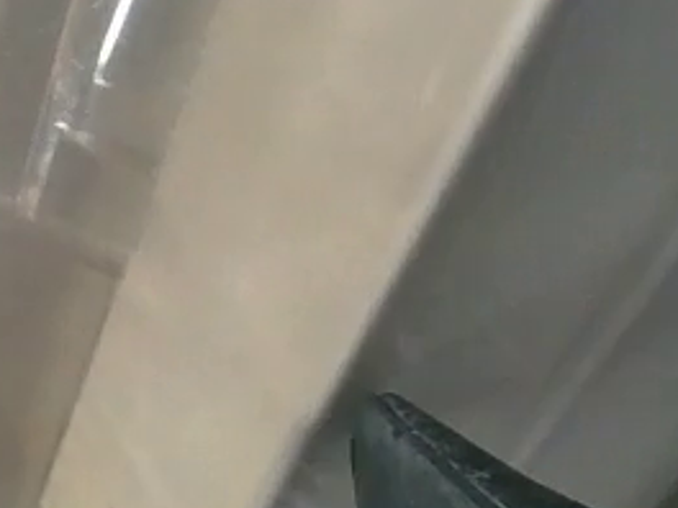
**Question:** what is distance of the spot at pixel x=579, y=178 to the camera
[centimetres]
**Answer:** It's 13.3 centimetres away.

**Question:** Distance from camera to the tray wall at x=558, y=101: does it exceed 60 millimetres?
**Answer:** yep

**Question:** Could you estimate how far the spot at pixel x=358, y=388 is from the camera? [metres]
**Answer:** 0.142 metres from the camera.

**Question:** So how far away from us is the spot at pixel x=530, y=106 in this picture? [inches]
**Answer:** The spot at pixel x=530, y=106 sits about 5.0 inches away.

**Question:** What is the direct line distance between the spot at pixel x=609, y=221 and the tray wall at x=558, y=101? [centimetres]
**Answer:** ~1.9 centimetres

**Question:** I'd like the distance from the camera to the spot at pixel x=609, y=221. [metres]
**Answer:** 0.139 metres.

